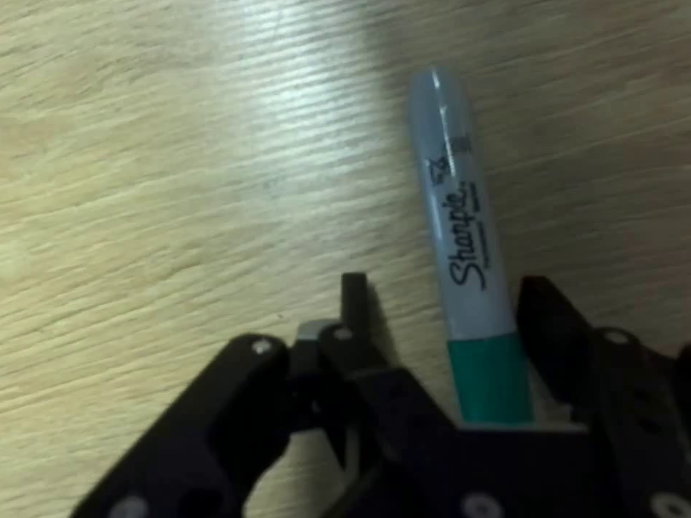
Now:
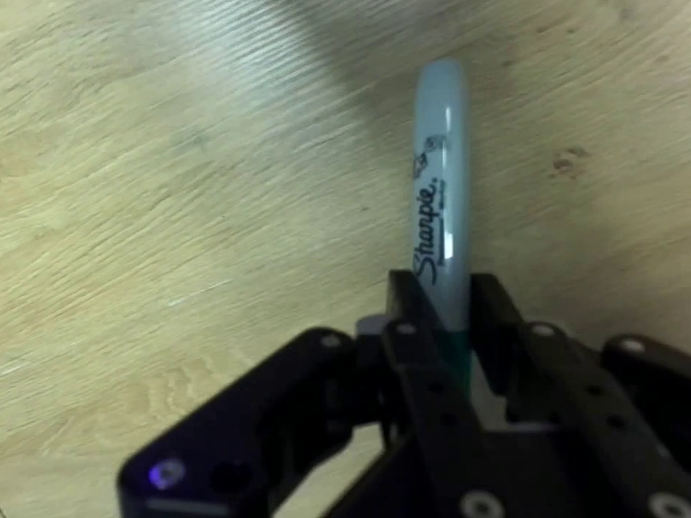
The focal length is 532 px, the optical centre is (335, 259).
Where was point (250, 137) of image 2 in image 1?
[354, 195]
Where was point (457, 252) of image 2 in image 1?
moved
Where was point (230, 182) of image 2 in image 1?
[304, 260]
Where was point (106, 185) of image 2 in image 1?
[103, 224]
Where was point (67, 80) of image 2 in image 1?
[92, 56]
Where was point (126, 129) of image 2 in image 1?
[161, 145]
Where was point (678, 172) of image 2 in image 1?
out of view
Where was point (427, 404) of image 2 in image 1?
on the gripper
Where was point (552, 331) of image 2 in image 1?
on the gripper
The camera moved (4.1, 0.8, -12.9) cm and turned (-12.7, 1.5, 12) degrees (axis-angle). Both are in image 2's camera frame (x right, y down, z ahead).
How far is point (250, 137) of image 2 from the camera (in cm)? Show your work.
In image 1: (354, 195)
Lens distortion: small
With the camera's turn undone = (354, 195) rotated by (12.7, -1.5, -12) degrees = (314, 70)
Shift in y = 70 - 137 = -67 px
Pixels from centre = 70 - 259 = -189 px
Depth = (focal length * move down - pixels from centre * move ahead) / shift = (532 * 0.8 - (-189) * (-12.9)) / (-67) = (425.6 - 2438.1) / (-67) = -2012.5 / (-67) = 30.0 cm
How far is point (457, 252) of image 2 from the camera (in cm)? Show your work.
In image 1: it moved, so can't triangulate
Depth by eye ≈ 16.3 cm
